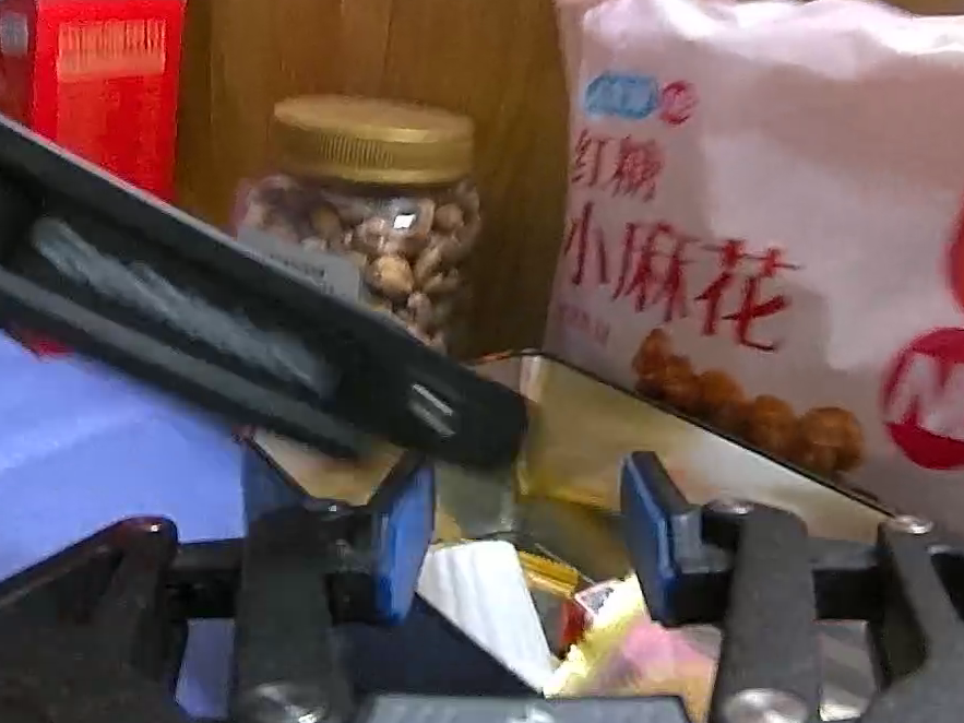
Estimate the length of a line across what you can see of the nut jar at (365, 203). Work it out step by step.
Actual span ≈ 9.2 cm
Opposite edges: (272, 172), (476, 240)
Span in the image = sqrt((476 - 272)^2 + (240 - 172)^2) = 215 px
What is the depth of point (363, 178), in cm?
31.5
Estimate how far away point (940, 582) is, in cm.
8.0
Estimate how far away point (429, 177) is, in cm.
32.2
